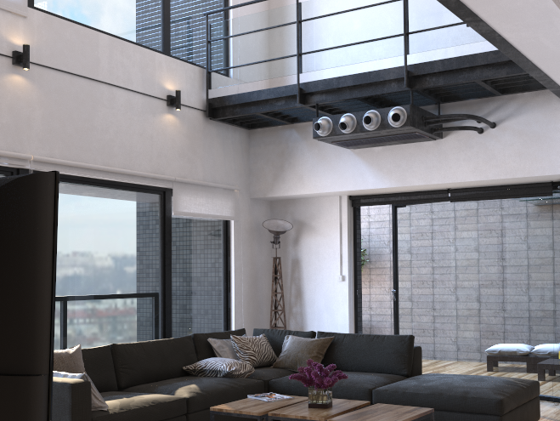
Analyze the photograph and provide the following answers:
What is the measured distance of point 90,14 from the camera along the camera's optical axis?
21.6 feet

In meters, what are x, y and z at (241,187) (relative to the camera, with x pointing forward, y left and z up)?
(8.13, 0.41, 0.24)

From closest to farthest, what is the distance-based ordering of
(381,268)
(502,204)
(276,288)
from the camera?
(502,204) → (276,288) → (381,268)

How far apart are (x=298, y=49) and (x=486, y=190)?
7.37 feet

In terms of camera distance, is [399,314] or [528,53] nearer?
[528,53]

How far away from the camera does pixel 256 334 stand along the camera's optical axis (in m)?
7.20

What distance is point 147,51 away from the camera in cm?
704

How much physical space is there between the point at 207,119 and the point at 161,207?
1110 mm

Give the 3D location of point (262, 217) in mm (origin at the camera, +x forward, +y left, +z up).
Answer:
(8419, 197, -78)

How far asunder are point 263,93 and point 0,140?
2595mm

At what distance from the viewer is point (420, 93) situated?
668 cm

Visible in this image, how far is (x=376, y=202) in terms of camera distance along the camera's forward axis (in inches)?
311

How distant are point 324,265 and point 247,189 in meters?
1.17

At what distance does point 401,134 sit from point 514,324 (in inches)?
88.9

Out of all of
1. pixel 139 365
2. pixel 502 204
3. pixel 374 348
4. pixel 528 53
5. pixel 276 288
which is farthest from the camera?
pixel 276 288

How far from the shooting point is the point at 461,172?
272 inches

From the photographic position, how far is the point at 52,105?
6.10 metres

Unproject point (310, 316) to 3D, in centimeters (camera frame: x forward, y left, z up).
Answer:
(818, -33, -116)

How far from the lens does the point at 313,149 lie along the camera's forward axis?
783 centimetres

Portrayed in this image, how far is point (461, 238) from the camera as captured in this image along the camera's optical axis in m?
7.91

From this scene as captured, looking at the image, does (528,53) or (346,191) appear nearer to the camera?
(528,53)

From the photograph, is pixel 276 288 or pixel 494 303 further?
pixel 276 288

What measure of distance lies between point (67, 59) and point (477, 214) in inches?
168
